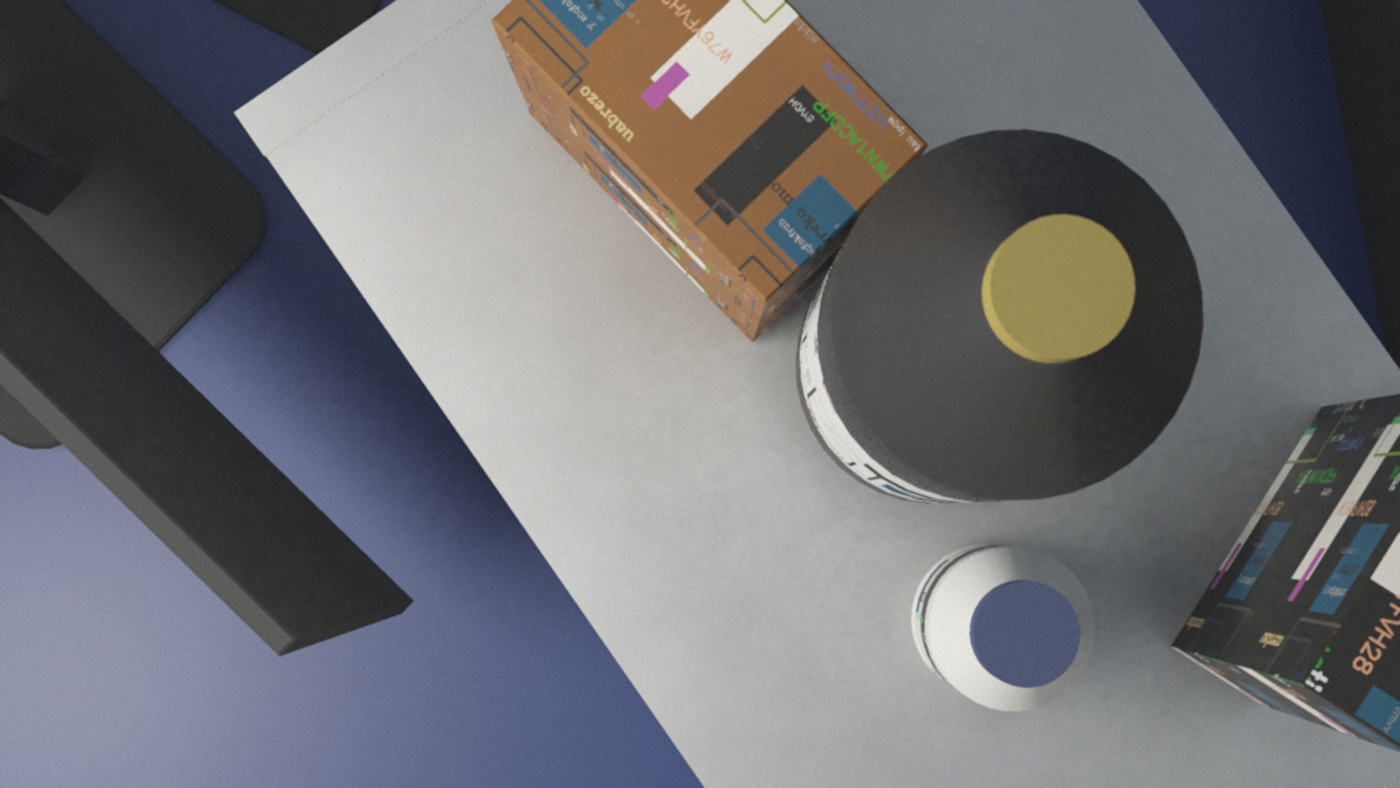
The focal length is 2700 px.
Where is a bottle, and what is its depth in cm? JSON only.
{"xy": [1001, 324], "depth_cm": 55.8}
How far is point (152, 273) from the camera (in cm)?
129.2
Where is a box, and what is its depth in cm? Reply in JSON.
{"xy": [713, 133], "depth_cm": 70.3}
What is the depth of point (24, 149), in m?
1.183
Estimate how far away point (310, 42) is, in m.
1.299
